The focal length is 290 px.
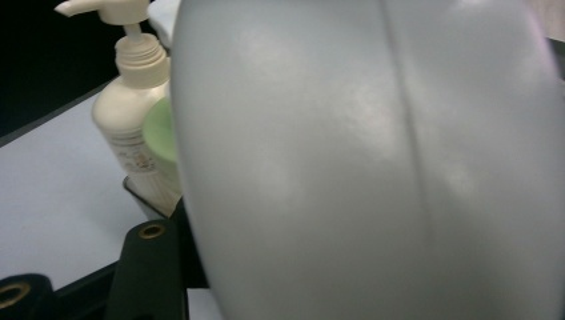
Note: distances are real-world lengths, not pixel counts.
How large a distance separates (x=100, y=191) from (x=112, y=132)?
0.654ft

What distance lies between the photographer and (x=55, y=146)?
0.420 m

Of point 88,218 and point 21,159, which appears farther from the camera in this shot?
point 21,159

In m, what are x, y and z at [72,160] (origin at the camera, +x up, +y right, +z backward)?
(-0.001, -0.293, -0.403)

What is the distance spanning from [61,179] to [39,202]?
0.037 m

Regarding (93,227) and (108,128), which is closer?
(108,128)

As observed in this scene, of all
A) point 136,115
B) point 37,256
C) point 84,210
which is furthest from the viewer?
point 84,210

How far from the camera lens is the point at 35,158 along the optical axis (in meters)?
0.404

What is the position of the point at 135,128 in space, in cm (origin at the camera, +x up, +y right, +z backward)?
(2.3, -11.0, -21.6)

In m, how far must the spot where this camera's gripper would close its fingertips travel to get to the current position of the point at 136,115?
0.160

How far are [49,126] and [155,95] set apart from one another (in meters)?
0.347

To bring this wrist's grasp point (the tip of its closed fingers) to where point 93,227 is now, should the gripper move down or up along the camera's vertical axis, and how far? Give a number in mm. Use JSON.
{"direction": "down", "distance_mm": 74}

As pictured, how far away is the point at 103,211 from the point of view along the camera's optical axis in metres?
0.355

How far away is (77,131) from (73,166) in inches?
2.82

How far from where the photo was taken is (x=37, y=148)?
0.415 m

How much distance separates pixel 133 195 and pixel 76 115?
278mm

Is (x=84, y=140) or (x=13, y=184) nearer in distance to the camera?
(x=13, y=184)

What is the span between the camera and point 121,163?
24.0cm

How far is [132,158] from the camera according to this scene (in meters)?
0.231

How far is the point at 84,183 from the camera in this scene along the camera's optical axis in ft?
1.247

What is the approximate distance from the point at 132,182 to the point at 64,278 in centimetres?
14.3

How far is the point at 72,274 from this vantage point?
0.307 metres

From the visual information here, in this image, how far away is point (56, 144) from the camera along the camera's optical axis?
0.421 m

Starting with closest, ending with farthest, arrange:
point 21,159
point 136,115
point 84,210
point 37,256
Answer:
point 136,115
point 37,256
point 84,210
point 21,159

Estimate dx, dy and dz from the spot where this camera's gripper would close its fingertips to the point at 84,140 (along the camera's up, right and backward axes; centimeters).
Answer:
(3.5, -30.2, -31.5)

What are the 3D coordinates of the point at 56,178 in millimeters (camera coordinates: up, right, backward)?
(-25, -301, -384)
